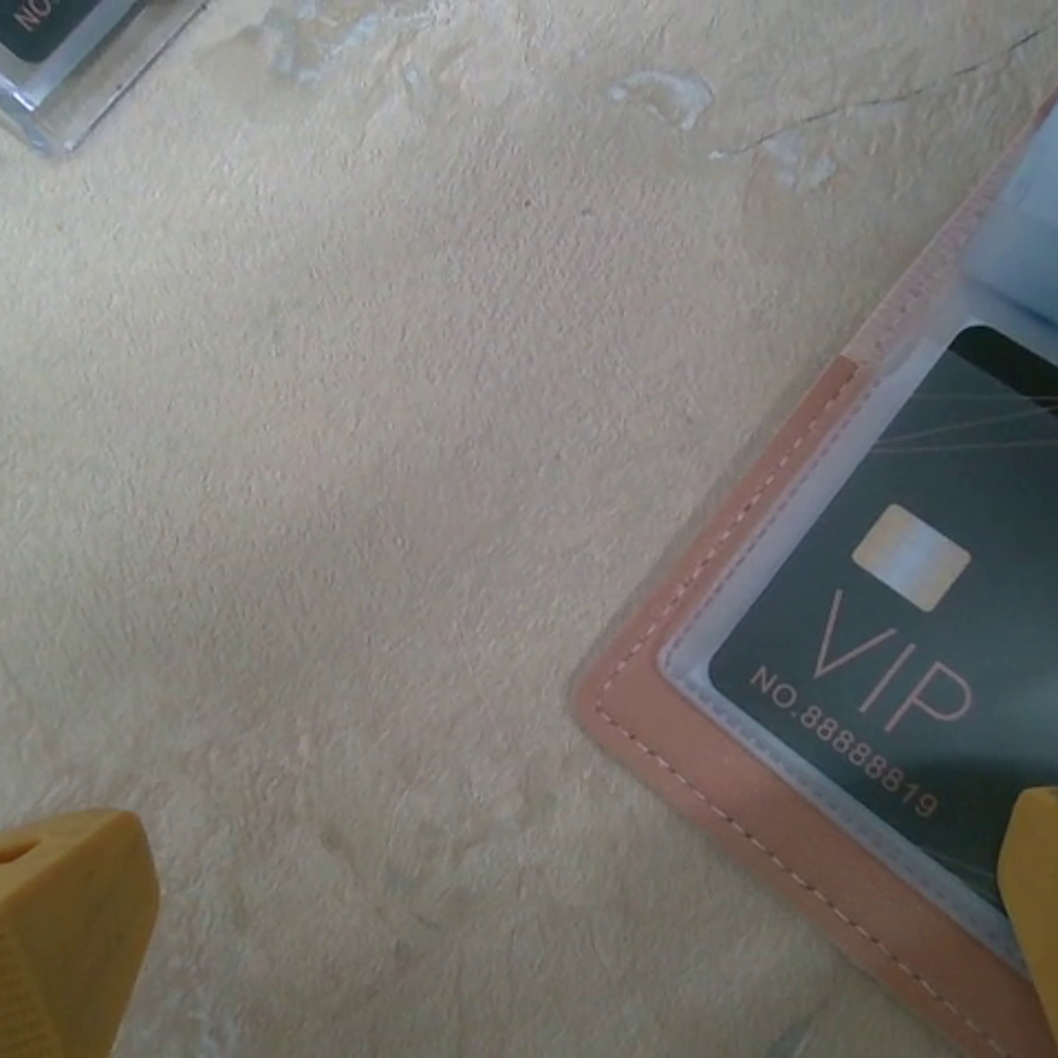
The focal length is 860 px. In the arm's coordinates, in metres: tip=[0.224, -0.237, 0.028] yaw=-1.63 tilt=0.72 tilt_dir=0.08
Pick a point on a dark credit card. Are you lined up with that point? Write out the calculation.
Dark credit card: at (1056, 596)
Spot straight below the gripper: (582, 826)
Gap right in the picture ≈ 0.056 m
Gap up in the picture ≈ 0.026 m
Picture right, in the arm's axes = (cos(yaw), sin(yaw)) = (cos(-1.63), sin(-1.63)) = (-0.059, -0.998)
Picture up, in the arm's axes = (-sin(yaw), cos(yaw)) = (0.998, -0.059)
Move = gap right * picture right + gap up * picture up = 0.056 * (-0.059, -0.998) + 0.026 * (0.998, -0.059) = (0.023, -0.057) m
Target = tip + move = (0.224, -0.237) + (0.023, -0.057) = (0.247, -0.294) m
Distance to move = sqrt(0.023^2 + (-0.057)^2) = 0.061 m
Lined up (within 0.02 m)? 0.061 >= 0.02, so no
